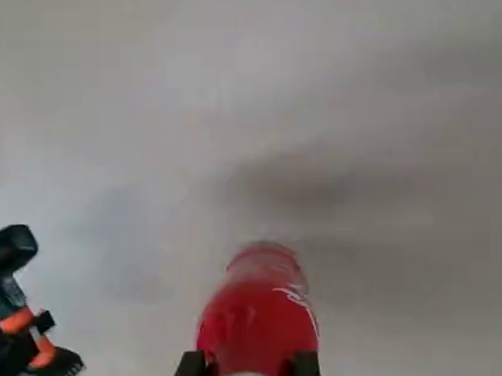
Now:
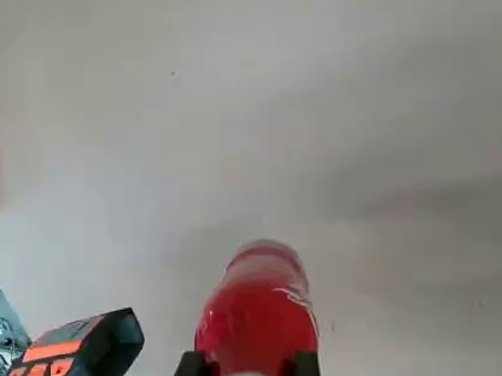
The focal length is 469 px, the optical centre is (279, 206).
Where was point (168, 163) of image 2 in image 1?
[126, 175]
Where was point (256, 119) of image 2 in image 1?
[205, 143]
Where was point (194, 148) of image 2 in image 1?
[150, 164]
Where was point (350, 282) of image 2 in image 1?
hidden
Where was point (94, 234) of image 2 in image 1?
[55, 237]
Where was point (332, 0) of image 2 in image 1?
[271, 46]
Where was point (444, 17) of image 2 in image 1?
[363, 70]
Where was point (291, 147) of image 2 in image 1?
[235, 170]
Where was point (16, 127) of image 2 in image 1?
out of view
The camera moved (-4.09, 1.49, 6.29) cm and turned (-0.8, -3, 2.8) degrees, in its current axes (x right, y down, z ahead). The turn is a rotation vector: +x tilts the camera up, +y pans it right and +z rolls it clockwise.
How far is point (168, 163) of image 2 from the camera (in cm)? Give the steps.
Match in image 1: (126, 175)
Lens distortion: small
Corrected for the turn = (126, 175) rotated by (0.8, 3, -2.8) degrees = (151, 176)
Parallax in x = 151 − 168 = -17 px
Pixels from centre = 151 − 279 = -128 px
Depth = (focal length × move right − pixels from centre × move ahead) ÷ parallax = (469 × (-4.09) − (-128) × 6.29) ÷ (-17) = (-1918.21 − (-805.12)) ÷ (-17) = -1113.09 ÷ (-17) = 65.5 cm
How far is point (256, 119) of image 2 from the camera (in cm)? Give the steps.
Match in image 1: (205, 143)
Lens distortion: small
Corrected for the turn = (205, 143) rotated by (0.8, 3, -2.8) degrees = (227, 140)
Parallax in x = 227 − 256 = -29 px
Pixels from centre = 227 − 279 = -52 px
Depth = (focal length × move right − pixels from centre × move ahead) ÷ parallax = (469 × (-4.09) − (-52) × 6.29) ÷ (-29) = (-1918.21 − (-327.08)) ÷ (-29) = -1591.13 ÷ (-29) = 54.9 cm
